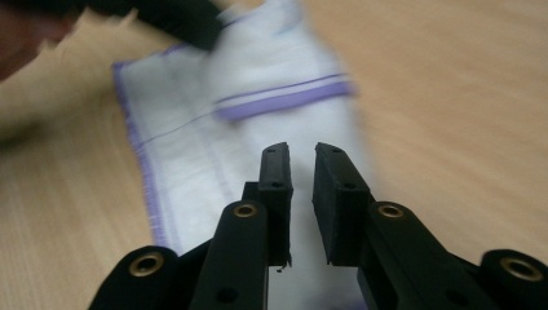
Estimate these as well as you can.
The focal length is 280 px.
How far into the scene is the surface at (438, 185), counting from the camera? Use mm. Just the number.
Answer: 145
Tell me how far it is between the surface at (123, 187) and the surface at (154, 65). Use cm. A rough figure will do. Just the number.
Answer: 12
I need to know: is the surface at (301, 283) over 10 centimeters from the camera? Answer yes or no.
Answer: yes
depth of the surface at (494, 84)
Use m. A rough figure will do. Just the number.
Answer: 0.18
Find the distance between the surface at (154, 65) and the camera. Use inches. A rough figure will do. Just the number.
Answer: 9
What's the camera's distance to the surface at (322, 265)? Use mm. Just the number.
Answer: 129
